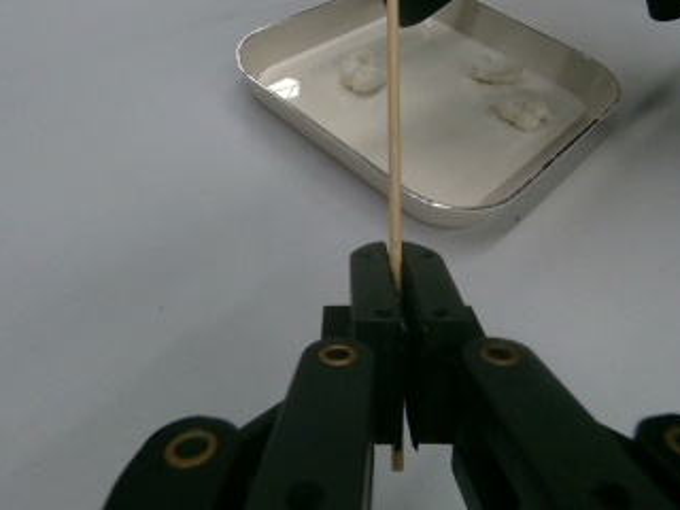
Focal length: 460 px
Quick one: point (423, 479) or point (311, 249), which is farther out from the camera?
Answer:
point (311, 249)
Compared with point (528, 243), is point (296, 317) farther from the camera?
Answer:
no
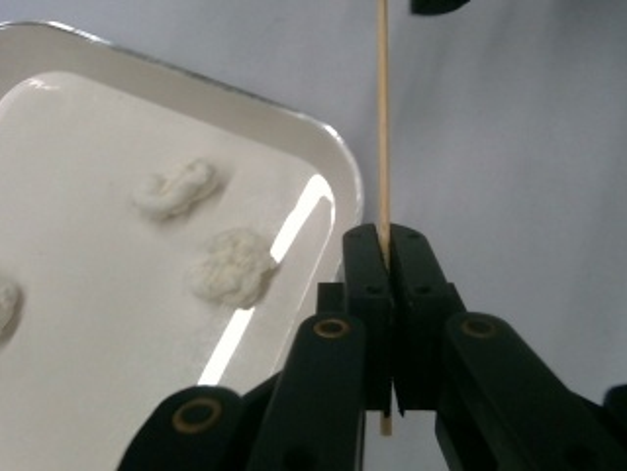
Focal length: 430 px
Quick one: point (420, 260) or the tray seen at (337, 163), which is farther out from the camera?
Answer:
the tray seen at (337, 163)
Compared with point (437, 44), is point (530, 371) farther from the camera?
Answer:
no
